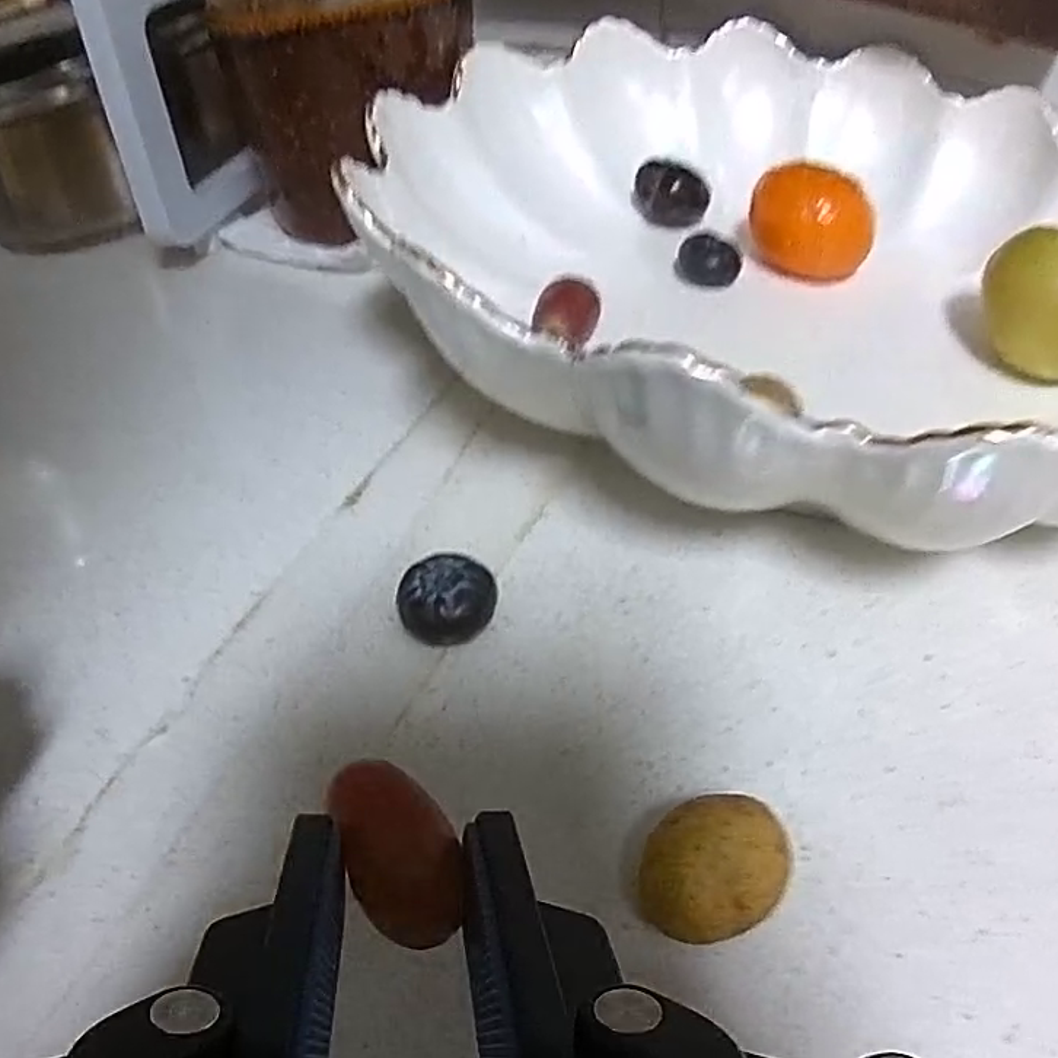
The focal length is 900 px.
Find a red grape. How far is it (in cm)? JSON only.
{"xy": [400, 873], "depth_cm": 11.8}
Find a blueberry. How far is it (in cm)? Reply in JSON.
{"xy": [445, 601], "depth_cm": 19.4}
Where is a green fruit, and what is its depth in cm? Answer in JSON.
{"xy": [1048, 300], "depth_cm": 19.8}
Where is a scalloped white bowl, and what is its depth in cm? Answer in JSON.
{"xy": [896, 468], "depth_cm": 14.1}
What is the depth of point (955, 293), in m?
0.258
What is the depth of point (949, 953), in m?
0.134
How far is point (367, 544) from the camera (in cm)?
22.7
